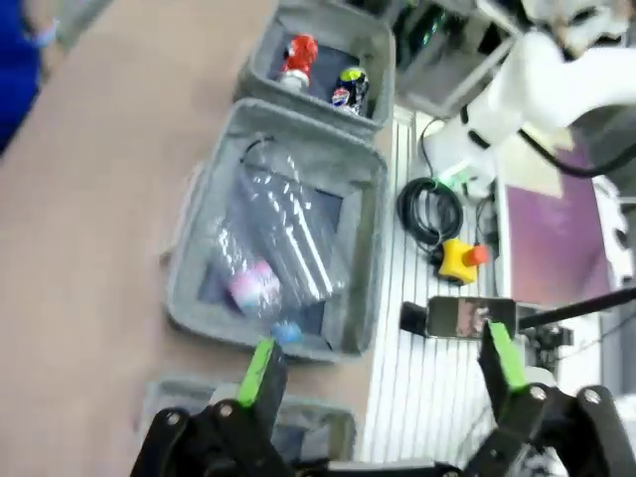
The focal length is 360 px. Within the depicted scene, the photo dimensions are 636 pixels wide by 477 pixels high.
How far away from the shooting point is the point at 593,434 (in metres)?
0.065

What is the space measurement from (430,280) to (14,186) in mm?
760

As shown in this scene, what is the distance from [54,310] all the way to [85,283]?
0.053m

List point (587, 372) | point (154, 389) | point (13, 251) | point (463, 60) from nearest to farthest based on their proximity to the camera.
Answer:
1. point (154, 389)
2. point (13, 251)
3. point (587, 372)
4. point (463, 60)

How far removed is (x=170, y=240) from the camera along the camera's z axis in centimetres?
42.1

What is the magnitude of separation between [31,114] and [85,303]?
305mm

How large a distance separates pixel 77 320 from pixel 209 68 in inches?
16.93

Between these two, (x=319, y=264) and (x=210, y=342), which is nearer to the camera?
(x=210, y=342)

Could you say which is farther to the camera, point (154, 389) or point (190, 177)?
point (190, 177)

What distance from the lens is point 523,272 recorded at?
74.8 cm

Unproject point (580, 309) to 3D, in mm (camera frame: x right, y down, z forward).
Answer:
(427, 107, 472)

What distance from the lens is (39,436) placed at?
278mm

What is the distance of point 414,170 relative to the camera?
0.795 meters

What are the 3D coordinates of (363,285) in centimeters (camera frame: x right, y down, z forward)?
(5.4, 5.0, 43.2)

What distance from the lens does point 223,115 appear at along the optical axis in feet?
1.665

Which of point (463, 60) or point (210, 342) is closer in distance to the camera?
point (210, 342)

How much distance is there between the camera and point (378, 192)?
1.542 feet

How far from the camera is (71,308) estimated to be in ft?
1.139

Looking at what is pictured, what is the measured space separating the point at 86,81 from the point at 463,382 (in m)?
0.890

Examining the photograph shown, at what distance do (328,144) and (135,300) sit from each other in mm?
317

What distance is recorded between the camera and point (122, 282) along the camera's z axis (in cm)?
38.3

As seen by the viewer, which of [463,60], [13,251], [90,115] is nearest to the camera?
[13,251]

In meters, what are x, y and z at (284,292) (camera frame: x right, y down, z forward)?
(-0.040, 0.057, 0.416)
